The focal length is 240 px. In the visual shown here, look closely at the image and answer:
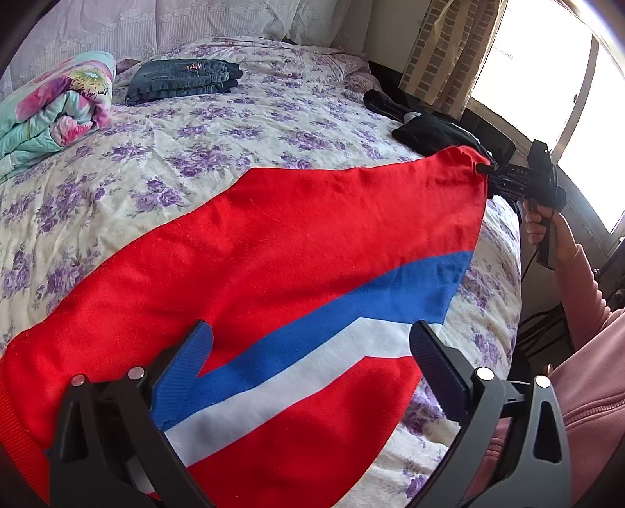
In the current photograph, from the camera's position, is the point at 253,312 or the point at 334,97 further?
the point at 334,97

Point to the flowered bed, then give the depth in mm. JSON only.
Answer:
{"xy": [164, 164], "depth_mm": 196}

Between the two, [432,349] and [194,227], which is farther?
[194,227]

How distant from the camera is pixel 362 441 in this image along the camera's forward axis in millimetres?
86

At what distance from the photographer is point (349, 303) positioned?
149 mm

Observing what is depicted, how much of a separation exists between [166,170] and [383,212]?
0.215 metres

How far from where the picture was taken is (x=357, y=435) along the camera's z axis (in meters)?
0.088

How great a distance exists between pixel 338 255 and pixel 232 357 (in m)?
0.099

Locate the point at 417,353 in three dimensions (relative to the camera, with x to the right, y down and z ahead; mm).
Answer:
(48, 43, 95)

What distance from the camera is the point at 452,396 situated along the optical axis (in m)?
0.061

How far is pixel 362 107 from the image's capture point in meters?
0.603

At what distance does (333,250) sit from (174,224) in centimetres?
10.8

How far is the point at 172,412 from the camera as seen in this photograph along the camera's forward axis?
6.1 cm

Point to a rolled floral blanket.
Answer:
(55, 106)

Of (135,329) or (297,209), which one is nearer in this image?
(135,329)

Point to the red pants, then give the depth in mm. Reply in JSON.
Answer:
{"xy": [274, 250], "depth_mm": 150}

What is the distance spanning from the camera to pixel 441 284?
18.8cm

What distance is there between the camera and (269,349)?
0.369ft

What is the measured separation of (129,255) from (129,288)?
2.0cm

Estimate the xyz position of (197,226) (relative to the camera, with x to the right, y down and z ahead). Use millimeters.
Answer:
(-71, -19, 139)
